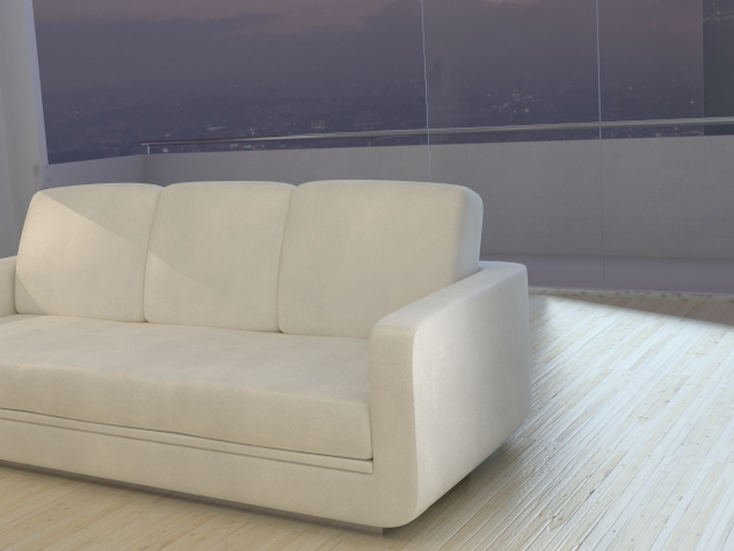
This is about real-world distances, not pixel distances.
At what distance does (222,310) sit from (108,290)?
20.4 inches

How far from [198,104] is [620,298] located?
6494 millimetres

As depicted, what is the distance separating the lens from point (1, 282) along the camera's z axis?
12.9ft

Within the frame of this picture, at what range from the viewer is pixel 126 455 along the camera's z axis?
9.94ft

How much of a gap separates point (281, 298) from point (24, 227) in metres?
1.24

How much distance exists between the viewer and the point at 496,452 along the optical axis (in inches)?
127

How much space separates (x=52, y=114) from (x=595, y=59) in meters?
6.86

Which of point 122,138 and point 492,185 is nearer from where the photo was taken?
point 492,185

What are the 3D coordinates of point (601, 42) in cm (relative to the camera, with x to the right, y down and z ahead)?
(121, -120, 529)

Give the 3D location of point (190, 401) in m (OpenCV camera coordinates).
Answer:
(-0.49, 0.35, 2.87)

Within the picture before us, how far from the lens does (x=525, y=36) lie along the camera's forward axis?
18.0 ft

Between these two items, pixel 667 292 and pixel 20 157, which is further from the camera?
pixel 20 157

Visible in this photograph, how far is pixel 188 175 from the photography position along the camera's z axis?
26.7 ft

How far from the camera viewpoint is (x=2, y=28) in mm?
7299

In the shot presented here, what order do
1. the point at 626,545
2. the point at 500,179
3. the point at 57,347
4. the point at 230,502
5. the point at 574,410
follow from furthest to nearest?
the point at 500,179
the point at 574,410
the point at 57,347
the point at 230,502
the point at 626,545

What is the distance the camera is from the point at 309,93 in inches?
433

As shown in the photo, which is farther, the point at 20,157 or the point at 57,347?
the point at 20,157

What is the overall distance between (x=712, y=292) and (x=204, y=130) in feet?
22.3

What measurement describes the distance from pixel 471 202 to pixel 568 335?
172 cm

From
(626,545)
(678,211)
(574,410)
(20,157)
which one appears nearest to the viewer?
(626,545)

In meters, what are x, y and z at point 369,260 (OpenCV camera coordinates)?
(0.01, -0.05, 3.19)

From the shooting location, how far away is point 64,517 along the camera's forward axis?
9.51 ft

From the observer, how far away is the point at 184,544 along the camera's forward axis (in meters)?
2.68
